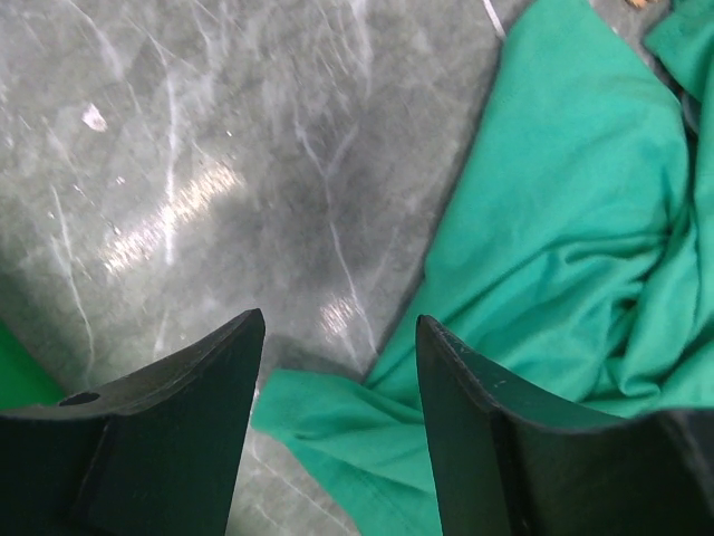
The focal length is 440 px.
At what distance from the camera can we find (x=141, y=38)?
0.181 m

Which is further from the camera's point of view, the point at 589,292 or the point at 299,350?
the point at 299,350

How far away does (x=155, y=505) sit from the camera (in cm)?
7.4

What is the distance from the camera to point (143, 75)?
18.4cm

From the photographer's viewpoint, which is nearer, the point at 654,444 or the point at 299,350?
the point at 654,444

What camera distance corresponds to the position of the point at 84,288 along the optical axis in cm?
19.8

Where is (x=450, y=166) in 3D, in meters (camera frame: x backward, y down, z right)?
(-0.218, -0.052, 0.047)

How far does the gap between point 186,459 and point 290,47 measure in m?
0.173

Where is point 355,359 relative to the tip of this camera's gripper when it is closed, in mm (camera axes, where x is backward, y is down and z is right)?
(-82, 29, 6)

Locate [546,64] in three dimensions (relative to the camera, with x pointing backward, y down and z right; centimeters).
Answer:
(-19.7, -9.4, 8.7)

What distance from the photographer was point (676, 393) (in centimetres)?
22.9

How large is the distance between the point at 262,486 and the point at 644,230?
24.9 cm

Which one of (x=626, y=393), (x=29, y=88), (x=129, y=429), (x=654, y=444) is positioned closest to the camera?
(x=654, y=444)

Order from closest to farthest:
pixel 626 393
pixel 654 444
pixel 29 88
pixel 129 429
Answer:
pixel 654 444 < pixel 129 429 < pixel 29 88 < pixel 626 393

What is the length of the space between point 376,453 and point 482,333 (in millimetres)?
77

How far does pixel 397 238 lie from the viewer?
0.725 feet

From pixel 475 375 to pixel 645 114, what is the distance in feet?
0.609

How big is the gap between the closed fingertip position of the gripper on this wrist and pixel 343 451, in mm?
79

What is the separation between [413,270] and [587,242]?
0.292 ft

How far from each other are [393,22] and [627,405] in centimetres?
23.0

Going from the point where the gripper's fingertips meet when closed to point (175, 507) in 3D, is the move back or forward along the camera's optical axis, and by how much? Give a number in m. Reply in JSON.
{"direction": "back", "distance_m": 0.068}

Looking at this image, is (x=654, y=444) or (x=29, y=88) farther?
(x=29, y=88)

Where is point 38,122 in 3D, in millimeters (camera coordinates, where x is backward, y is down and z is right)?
(-180, -62, -132)

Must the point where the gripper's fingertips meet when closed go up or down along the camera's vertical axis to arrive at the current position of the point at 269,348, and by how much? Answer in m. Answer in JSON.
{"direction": "down", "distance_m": 0.022}

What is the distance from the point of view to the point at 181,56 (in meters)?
0.185

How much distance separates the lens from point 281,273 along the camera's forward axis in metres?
0.214

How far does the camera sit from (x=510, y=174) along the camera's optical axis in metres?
0.210
